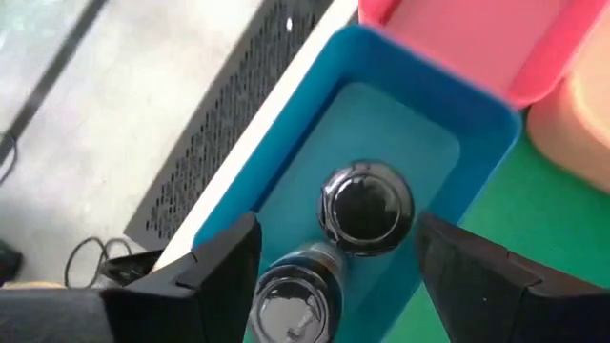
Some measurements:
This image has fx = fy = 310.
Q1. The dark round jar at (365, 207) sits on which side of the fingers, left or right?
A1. right

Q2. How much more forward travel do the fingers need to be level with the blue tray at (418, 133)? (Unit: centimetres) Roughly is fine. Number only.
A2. 15

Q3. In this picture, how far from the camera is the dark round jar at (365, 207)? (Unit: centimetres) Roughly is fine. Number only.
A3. 14

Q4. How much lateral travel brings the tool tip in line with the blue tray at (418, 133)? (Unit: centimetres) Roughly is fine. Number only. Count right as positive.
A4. 8

